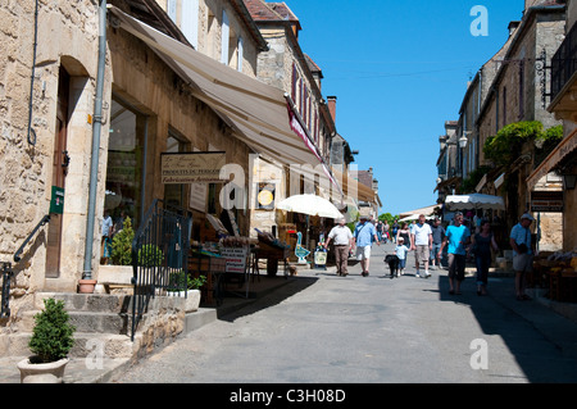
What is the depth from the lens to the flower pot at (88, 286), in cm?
716.4
